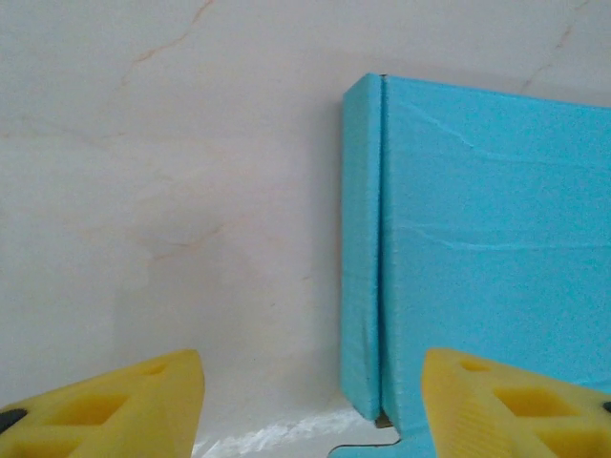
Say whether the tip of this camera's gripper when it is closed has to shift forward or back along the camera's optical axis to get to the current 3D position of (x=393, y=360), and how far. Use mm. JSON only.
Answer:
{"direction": "forward", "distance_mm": 45}

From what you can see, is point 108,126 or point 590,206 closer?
point 108,126

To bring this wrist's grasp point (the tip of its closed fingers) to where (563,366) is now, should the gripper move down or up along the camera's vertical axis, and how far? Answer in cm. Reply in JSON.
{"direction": "down", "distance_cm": 2.9}

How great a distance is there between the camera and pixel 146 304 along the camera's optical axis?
0.459ft

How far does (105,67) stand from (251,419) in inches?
5.80

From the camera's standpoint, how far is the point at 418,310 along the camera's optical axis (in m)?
0.14

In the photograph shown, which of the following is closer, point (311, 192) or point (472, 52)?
point (311, 192)

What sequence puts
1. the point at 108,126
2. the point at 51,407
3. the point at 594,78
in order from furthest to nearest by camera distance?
1. the point at 594,78
2. the point at 108,126
3. the point at 51,407

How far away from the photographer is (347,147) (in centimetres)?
15.6

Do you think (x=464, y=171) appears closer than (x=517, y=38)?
Yes

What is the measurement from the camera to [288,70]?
15.9 cm

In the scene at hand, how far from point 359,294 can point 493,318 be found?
0.06 metres

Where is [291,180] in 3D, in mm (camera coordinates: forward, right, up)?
(158, -6, 20)

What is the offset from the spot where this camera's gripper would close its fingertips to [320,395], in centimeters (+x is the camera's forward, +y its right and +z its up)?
(6.7, 0.4, -3.7)

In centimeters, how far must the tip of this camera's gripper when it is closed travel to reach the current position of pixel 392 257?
6.0

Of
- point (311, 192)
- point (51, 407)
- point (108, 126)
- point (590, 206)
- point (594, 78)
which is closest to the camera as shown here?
point (51, 407)

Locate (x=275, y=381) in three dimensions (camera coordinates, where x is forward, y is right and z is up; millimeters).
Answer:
(154, -13, -63)

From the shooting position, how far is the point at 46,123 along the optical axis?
13.1 centimetres

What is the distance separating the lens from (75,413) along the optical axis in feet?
0.22

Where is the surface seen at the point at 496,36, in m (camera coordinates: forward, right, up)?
(0.194, 0.100, 0.100)

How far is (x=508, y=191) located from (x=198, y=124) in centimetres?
13.6

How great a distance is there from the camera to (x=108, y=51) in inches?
5.43

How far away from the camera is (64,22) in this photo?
0.13 meters

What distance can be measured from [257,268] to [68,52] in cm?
10.5

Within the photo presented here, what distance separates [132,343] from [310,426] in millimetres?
81

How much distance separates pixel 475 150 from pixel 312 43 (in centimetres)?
8.4

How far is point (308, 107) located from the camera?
162mm
